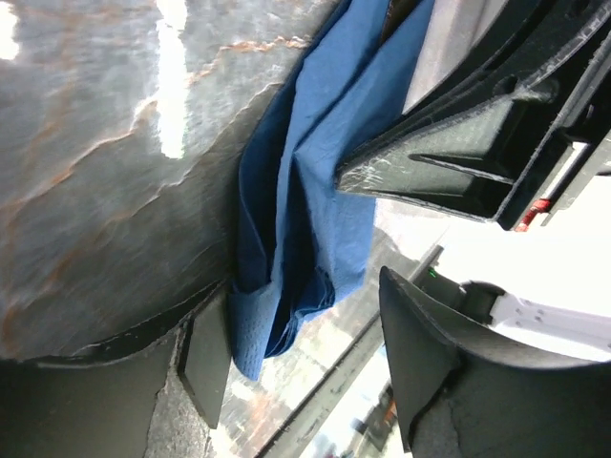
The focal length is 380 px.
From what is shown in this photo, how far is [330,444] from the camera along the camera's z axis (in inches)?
23.65

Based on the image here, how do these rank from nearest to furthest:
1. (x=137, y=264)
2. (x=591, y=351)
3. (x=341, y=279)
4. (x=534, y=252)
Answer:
(x=137, y=264), (x=341, y=279), (x=591, y=351), (x=534, y=252)

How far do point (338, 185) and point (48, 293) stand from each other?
0.12 m

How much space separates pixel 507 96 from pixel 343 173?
7.3 centimetres

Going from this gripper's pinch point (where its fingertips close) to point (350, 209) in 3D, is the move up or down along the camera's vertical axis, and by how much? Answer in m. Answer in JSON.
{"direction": "up", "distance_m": 0.030}

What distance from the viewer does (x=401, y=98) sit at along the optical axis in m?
0.18

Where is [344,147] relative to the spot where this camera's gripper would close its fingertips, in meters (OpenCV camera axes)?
(0.017, -0.057, 0.023)

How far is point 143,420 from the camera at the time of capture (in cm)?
6.6

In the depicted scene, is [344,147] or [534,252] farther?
[534,252]

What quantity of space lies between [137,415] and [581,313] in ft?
1.82

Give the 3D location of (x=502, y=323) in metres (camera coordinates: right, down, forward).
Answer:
(0.272, 0.133, 0.526)

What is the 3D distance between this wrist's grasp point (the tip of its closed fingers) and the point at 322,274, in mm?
12

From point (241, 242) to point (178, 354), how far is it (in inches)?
2.39

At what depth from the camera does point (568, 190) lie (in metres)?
0.16

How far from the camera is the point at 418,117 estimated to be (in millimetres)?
167

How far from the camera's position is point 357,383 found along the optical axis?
0.55 m

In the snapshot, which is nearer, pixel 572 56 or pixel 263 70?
pixel 263 70

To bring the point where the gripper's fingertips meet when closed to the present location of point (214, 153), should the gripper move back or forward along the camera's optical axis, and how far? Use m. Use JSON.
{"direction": "back", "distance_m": 0.038}

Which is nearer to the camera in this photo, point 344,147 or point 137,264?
point 137,264

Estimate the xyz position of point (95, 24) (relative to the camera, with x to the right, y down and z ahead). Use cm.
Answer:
(-4.1, -3.9, 7.1)

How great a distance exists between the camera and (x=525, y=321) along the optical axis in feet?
1.66

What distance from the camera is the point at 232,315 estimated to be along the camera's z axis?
5.32 inches

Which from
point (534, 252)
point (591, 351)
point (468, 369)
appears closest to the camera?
point (468, 369)

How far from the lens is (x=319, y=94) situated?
0.458 feet

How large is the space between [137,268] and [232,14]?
0.07 m

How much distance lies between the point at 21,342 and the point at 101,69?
65mm

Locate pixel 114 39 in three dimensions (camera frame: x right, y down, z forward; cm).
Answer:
(-4.0, -3.8, 7.4)
